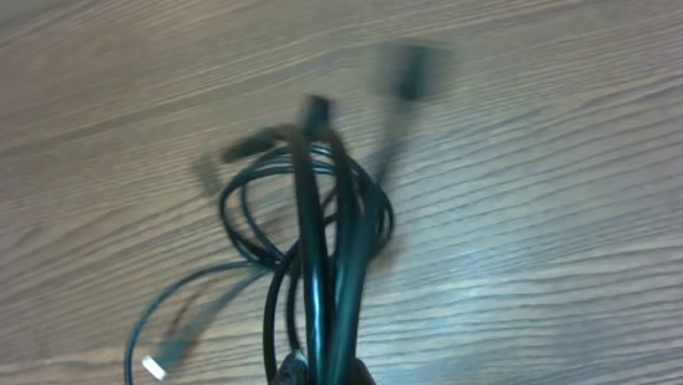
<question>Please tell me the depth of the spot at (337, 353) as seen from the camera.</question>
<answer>84 mm.</answer>
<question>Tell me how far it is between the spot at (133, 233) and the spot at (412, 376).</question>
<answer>263 mm.</answer>
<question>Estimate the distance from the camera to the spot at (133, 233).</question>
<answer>415 mm.</answer>
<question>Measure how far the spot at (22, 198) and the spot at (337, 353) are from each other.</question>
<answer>476 mm.</answer>
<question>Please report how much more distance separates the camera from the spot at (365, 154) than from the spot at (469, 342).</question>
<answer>61 mm.</answer>
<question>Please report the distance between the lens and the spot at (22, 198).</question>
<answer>450 mm.</answer>
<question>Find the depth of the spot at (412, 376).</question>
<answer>336 mm.</answer>
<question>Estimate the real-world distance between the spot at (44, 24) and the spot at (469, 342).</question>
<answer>535 mm.</answer>
